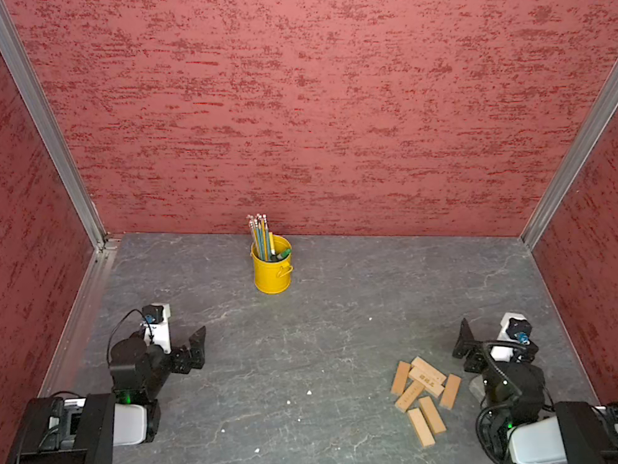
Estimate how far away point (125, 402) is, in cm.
74.3
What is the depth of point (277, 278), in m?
1.07
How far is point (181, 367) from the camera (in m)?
0.86
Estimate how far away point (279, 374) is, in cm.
97.9
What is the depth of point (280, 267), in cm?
104.2
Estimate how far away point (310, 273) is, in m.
1.16
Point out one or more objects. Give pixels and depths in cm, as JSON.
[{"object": "bundle of coloured pencils", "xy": [265, 244], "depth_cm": 105.3}, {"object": "yellow metal bucket", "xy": [272, 276], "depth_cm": 106.3}]
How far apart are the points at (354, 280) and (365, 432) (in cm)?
39.8
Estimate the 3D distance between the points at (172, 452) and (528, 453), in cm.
61.9
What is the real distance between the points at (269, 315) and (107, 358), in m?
0.44
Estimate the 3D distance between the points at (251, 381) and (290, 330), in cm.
15.3
